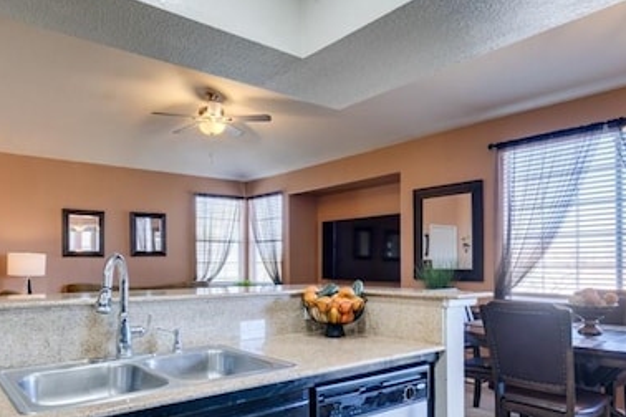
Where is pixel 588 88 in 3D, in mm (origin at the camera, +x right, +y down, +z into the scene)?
(2318, -988, 4253)

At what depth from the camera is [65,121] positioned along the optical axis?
16.2 feet

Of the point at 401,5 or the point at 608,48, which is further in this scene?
the point at 608,48

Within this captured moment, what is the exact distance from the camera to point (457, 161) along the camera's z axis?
5.25 metres

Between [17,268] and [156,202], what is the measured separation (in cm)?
228

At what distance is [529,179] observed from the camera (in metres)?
4.67

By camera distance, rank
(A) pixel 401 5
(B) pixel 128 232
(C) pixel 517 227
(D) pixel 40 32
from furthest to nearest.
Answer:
(B) pixel 128 232, (C) pixel 517 227, (D) pixel 40 32, (A) pixel 401 5

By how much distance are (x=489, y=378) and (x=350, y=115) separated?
2862 mm

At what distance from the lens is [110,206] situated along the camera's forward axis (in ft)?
21.3

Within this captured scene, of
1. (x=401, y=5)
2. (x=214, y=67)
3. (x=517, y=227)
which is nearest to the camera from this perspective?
(x=401, y=5)

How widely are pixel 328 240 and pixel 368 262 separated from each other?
935 mm

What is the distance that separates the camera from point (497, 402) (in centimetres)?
294

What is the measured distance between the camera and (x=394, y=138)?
5.72 meters

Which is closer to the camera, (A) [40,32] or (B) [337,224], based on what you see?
(A) [40,32]

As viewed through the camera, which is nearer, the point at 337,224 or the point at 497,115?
the point at 497,115

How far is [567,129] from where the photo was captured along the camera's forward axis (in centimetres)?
445

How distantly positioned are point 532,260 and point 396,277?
71.3 inches

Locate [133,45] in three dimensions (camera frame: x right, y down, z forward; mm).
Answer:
(-867, -770, 2227)

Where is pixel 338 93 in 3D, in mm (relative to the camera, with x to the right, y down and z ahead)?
(144, -688, 2929)

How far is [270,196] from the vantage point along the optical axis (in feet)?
25.2

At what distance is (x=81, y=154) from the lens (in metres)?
6.03

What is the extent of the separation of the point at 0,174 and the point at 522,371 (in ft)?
20.2

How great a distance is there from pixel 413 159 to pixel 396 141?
32 cm
